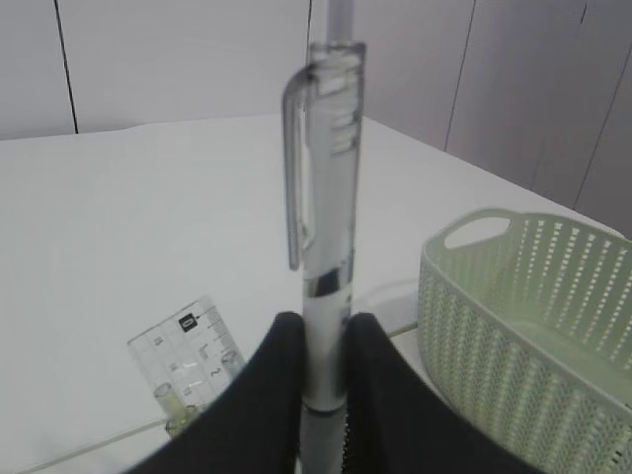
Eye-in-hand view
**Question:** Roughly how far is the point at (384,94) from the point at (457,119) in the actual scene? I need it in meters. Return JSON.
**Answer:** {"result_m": 0.228}

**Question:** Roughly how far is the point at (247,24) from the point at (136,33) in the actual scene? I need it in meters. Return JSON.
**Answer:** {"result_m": 0.178}

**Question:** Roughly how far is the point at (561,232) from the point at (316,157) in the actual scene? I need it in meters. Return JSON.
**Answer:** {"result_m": 0.336}

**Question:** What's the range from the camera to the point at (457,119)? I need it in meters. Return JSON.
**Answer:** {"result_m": 1.129}

